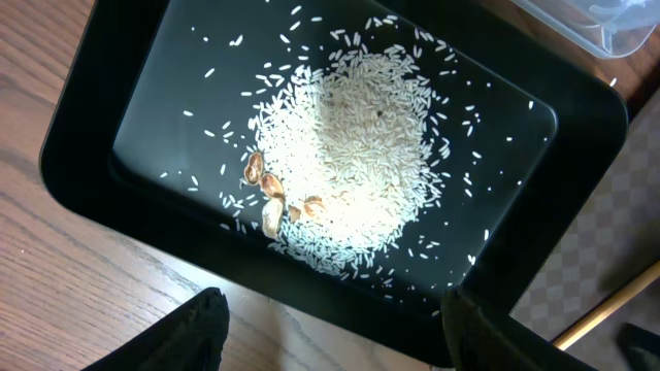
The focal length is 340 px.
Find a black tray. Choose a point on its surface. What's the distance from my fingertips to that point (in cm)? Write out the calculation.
Where the fingertips would meet: at (329, 304), depth ≈ 9.5 cm
Black tray: at (104, 160), depth ≈ 20.3 cm
Ahead = object depth − fingertip depth = 20.3 − 9.5 = 10.8 cm
Right of the fingertips ≈ -13.8 cm
Down from the fingertips ≈ -5.0 cm
Total distance = √(ahead² + right² + down²) = √(10.8² + (-13.8)² + (-5.0)²) = 18.2 cm
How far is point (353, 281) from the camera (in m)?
0.232
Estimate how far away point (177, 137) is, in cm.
20.4
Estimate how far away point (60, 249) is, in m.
0.219
